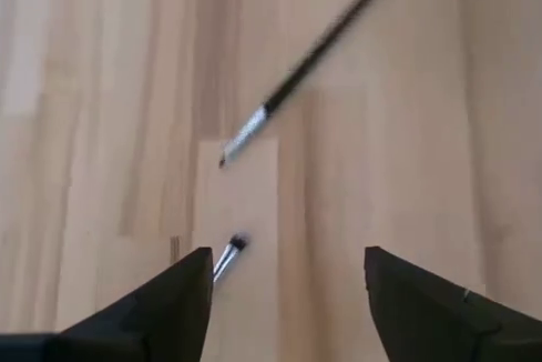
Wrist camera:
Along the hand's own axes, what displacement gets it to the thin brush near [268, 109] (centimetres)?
0.5 centimeters left, 3.7 centimeters up and 9.7 centimeters forward from the fingertips.
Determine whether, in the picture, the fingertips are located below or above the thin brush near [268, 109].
In the picture, the fingertips are below the thin brush near [268, 109].
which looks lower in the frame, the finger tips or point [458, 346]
In the frame, point [458, 346] appears lower than the finger tips.
